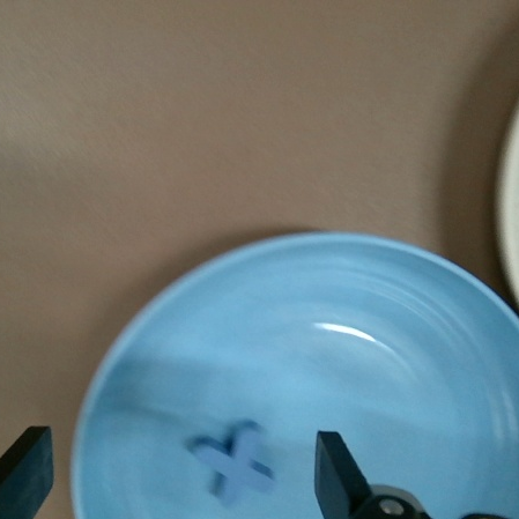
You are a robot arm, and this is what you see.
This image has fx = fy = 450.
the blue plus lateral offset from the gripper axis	right by 2.0 centimeters
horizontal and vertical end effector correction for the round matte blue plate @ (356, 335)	right by 7.2 centimeters and up by 3.7 centimeters
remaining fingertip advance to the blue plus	3.0 centimeters
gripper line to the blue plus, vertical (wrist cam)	down by 2.0 centimeters
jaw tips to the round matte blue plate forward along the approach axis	3.1 centimeters
